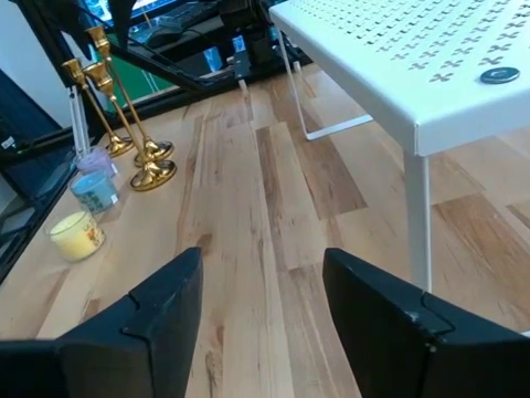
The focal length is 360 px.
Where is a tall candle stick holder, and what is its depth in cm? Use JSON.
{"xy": [158, 170], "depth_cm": 48.5}
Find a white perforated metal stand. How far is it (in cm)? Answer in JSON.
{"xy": [335, 128], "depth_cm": 44.1}
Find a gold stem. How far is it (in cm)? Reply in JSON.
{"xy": [119, 111], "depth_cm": 44.8}
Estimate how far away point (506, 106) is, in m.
0.101
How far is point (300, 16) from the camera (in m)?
0.280
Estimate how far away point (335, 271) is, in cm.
9.5
